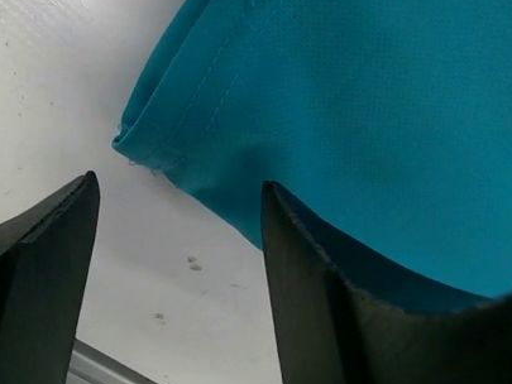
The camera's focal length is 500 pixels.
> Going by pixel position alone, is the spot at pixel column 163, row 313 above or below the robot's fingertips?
below
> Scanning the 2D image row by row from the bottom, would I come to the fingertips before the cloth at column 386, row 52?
yes
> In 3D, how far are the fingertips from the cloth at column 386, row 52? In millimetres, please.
76
